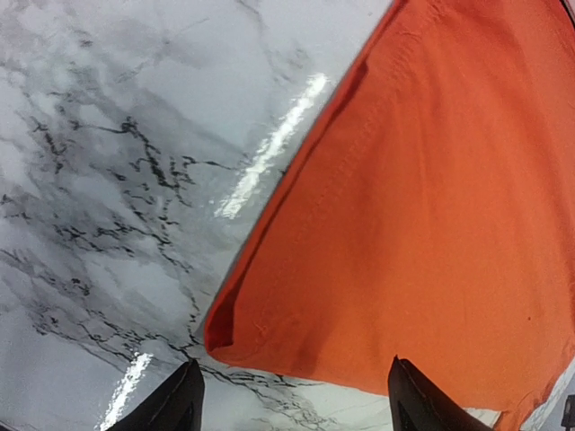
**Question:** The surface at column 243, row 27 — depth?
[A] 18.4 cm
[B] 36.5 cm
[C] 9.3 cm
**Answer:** [C] 9.3 cm

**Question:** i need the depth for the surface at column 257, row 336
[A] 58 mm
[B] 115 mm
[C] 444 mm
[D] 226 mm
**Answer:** [B] 115 mm

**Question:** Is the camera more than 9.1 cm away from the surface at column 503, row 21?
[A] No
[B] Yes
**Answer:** [B] Yes

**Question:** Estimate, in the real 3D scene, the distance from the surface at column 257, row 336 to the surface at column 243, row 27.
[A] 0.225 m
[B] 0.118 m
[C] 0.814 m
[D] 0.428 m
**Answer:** [B] 0.118 m

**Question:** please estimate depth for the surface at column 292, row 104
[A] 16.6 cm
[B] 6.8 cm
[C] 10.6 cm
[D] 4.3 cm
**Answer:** [C] 10.6 cm

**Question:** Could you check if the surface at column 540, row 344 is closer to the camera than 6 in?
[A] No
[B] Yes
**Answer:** [A] No

